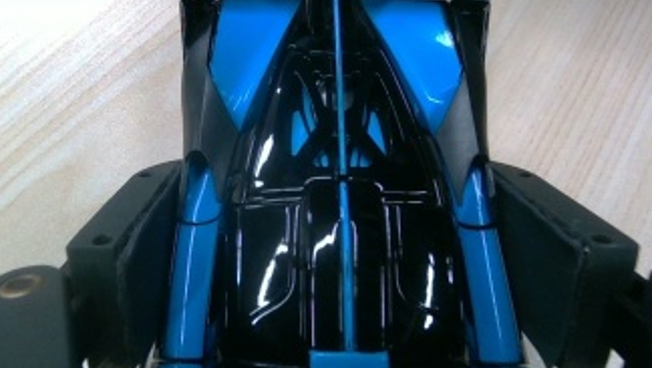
Kindly provide the distance between the point at <113, 25> and the point at <93, 113>. (Unit: m) Roughly is fine.
0.03 meters
Compute the depth of the point at <113, 25> in camera coordinates. (Unit: m) Roughly is fine.
0.13 meters
What's the distance from my viewpoint to the point at <479, 131>, in m? Roughly is fine.
0.08 meters
Which lies at a shorter distance from the camera: the point at <93, 113> or the point at <230, 19>?
the point at <230, 19>
So how far away from us is the point at <224, 95> in this picture, in m? Roughly is fine.
0.08 meters
Estimate the distance between the camera and the point at <343, 338>. (Unit: m) Roughly is fine.
0.07 meters
